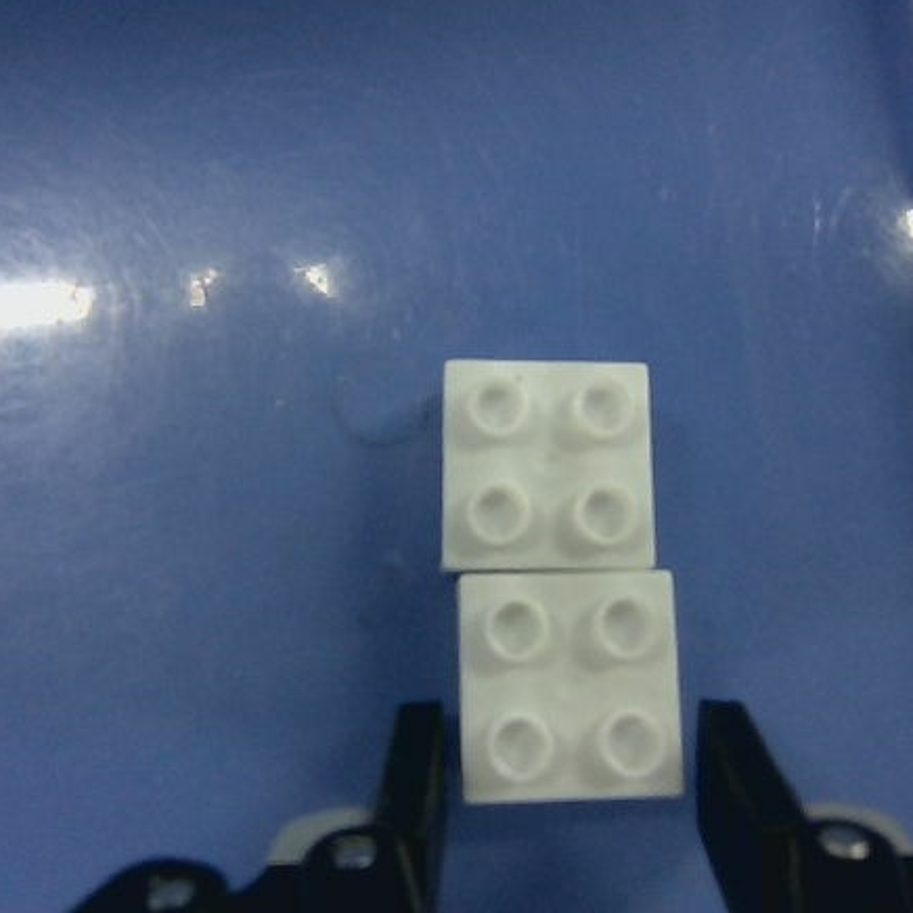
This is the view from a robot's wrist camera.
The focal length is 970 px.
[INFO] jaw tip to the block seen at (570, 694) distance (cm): 2.8
